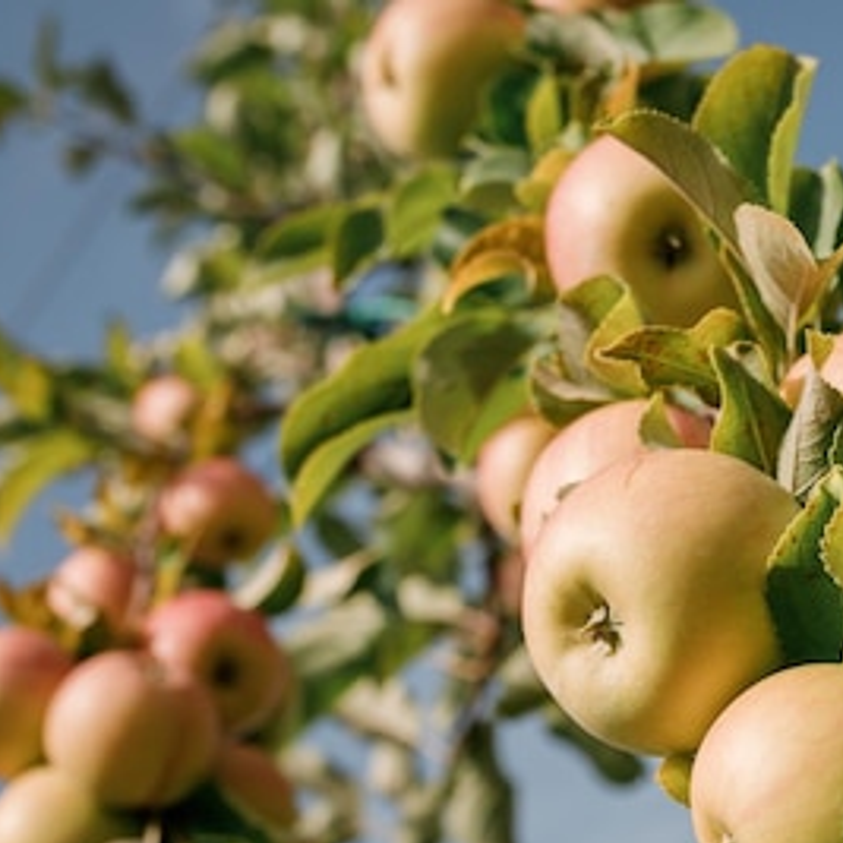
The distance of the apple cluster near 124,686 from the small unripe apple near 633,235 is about 35.1 cm.
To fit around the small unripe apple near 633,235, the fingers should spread 5.9 cm.
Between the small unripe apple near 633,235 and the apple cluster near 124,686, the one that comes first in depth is the small unripe apple.
